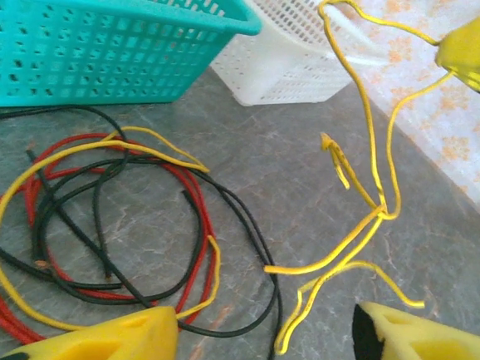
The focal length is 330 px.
I need to line up with the teal basket at 69,51. How far sideways, in mm? Tell me briefly. Answer: 122 mm left, approximately.
Q: fingertip offset to the white basket at 283,66 in gripper frame, in mm? Tell me briefly. Answer: Estimate: 18 mm right, 51 mm up and 282 mm forward.
By how much should the gripper move forward to bring its tips level with the teal basket at 69,51, in mm? Tell me briefly. Answer: Still 149 mm.
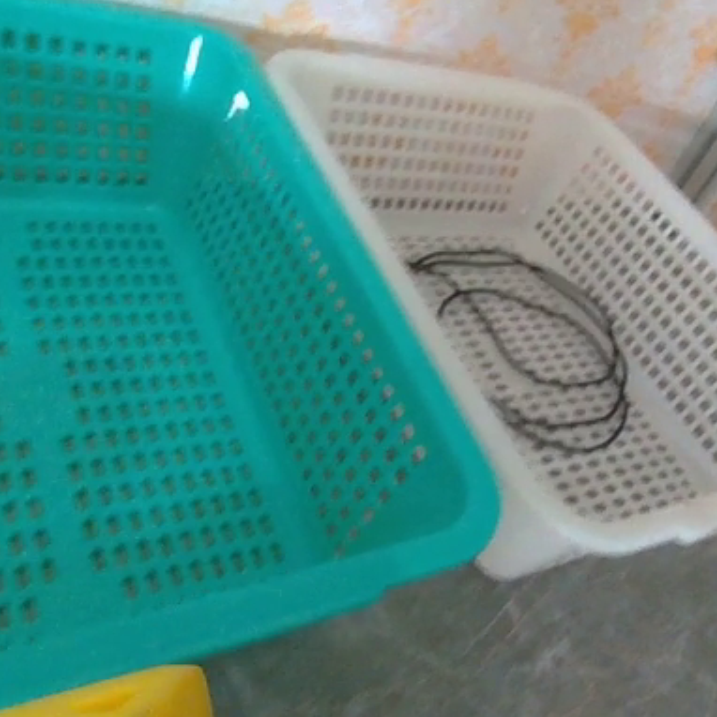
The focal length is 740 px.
I need to line up with the teal basket at 167,434. How far sideways, in mm? Tell me briefly. Answer: 145 mm left, approximately.
By how much should the gripper move forward to bring its tips level with the teal basket at 167,434, in mm? Tell me briefly. Answer: Still 247 mm.
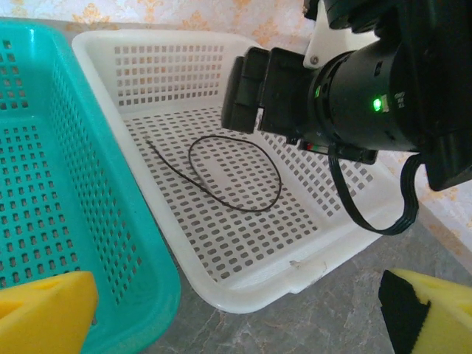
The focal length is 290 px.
I need to line up with the teal basket at 74,212. How far sideways, in mm? Tell me briefly. Answer: 165 mm left, approximately.
By how much should the gripper move forward to bring its tips level with the teal basket at 74,212, in mm? Tell me briefly. Answer: Still 178 mm.
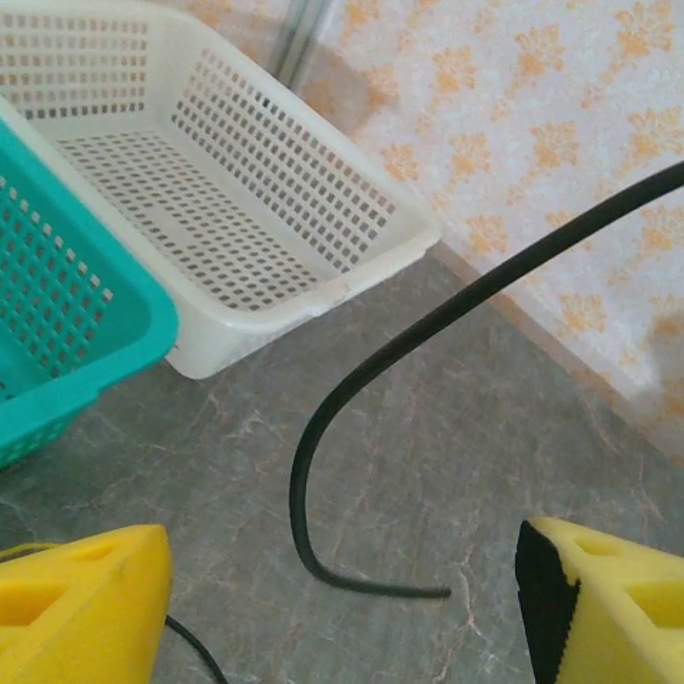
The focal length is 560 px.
I need to line up with the teal basket at 19,308. How far sideways, in mm? Tell me briefly. Answer: 188 mm left, approximately.
By how much should the gripper move forward to bring its tips level with the teal basket at 19,308, in mm? Tell me briefly. Answer: Still 228 mm.
